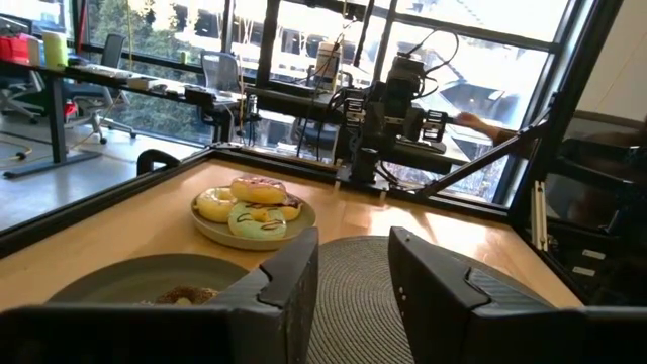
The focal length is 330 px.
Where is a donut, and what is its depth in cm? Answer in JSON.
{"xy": [257, 222], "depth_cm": 44.7}
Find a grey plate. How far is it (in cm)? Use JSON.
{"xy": [133, 281], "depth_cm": 33.2}
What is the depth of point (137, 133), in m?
3.690
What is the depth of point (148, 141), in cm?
373.6
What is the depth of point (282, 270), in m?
0.072
